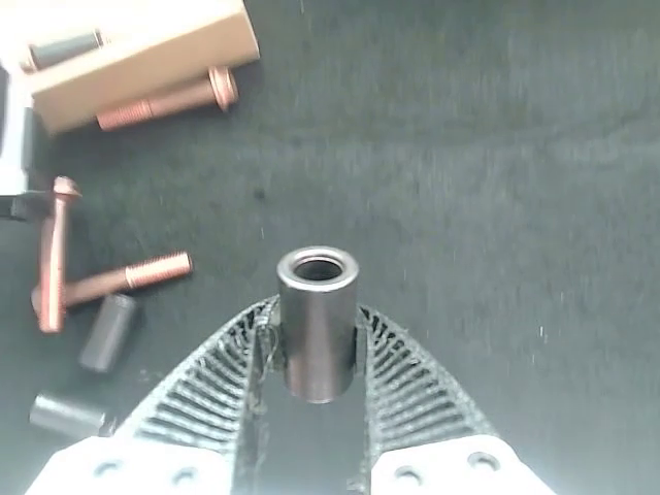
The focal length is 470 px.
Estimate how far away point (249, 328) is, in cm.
11.6
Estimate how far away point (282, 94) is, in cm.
25.8
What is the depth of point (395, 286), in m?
0.236
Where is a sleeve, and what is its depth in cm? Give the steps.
Pixel: (318, 341)
Opposite edges: (318, 245), (318, 402)
Apparent span = 402 - 245 = 157 px
Physical span ≈ 4.1 cm
Depth = focal length × physical span / apparent span = 470 × 4.1 / 157 = 12.3 cm
